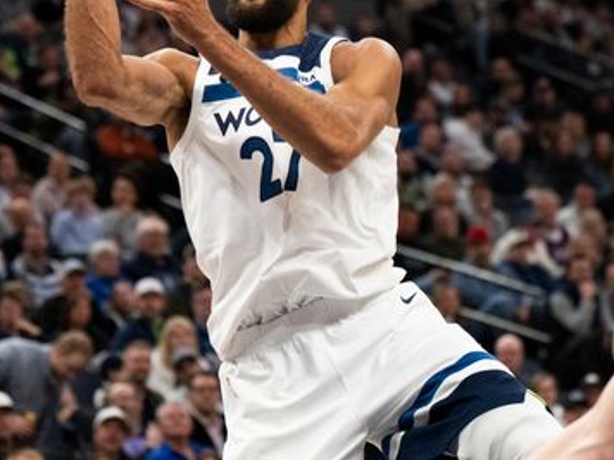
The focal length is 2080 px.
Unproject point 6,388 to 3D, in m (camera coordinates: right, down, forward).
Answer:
(-1.94, 1.02, 13.45)

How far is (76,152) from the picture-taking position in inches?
753

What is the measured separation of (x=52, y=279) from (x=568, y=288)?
15.4 feet

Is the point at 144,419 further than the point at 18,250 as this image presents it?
No

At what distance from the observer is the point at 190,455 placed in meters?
13.2

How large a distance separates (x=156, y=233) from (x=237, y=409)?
9.93m

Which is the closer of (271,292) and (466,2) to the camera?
(271,292)

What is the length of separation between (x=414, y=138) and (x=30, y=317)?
6814 mm

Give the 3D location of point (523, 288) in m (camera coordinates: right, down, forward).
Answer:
(1.92, 0.52, 18.41)

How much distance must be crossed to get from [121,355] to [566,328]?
4745 millimetres

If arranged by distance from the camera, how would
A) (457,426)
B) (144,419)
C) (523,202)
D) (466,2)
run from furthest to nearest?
(466,2) → (523,202) → (144,419) → (457,426)

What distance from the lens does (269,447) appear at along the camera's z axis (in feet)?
21.6

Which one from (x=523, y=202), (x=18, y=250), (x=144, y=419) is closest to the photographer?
(x=144, y=419)

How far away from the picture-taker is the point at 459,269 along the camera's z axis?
18075 millimetres

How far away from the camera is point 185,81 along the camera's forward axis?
22.6ft

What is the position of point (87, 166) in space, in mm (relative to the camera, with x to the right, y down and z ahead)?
(-2000, -581, 18962)

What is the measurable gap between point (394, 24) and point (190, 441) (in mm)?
12605

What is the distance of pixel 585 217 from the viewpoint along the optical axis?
64.1 ft

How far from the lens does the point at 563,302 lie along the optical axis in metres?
17.8

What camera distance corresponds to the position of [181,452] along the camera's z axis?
13.1 meters

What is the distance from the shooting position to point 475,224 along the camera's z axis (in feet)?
64.1

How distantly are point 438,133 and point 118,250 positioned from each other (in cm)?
527

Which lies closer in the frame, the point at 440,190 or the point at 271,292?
the point at 271,292
